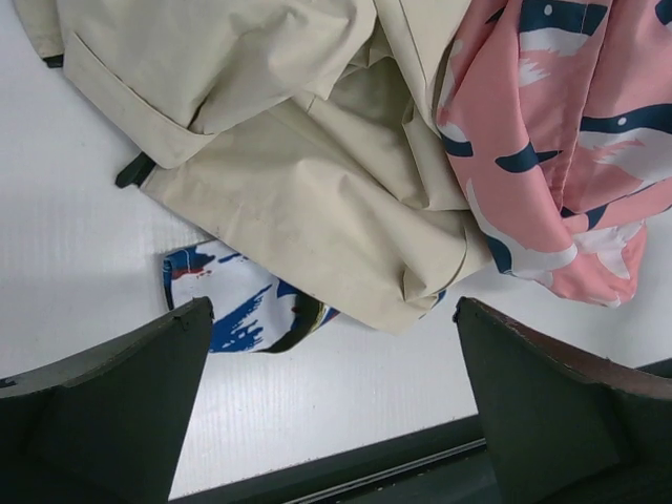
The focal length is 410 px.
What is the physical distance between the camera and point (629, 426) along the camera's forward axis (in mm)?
61

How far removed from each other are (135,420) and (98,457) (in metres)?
0.015

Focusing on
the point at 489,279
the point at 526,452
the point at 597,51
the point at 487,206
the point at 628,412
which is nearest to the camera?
the point at 628,412

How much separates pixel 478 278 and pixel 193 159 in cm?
27.9

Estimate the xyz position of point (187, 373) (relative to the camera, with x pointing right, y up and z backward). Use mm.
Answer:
(-46, -35, -125)

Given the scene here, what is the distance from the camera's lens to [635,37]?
17.8cm

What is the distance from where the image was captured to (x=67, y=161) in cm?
23.4

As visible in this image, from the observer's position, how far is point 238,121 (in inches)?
8.42

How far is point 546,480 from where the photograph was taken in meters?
0.086

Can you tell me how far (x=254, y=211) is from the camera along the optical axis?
0.871ft

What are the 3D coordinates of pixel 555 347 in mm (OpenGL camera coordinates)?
(51, -21, -96)

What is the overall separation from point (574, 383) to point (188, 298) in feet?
0.726

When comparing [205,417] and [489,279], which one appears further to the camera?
[489,279]

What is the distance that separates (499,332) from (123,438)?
94 millimetres

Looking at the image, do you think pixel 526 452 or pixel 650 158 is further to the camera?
pixel 650 158

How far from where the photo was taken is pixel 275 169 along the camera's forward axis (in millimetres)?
264

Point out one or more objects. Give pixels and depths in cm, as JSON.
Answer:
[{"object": "pink cloth", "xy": [546, 158], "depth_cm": 23.9}, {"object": "beige cloth", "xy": [305, 179], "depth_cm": 26.5}]

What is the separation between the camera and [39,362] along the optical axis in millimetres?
230
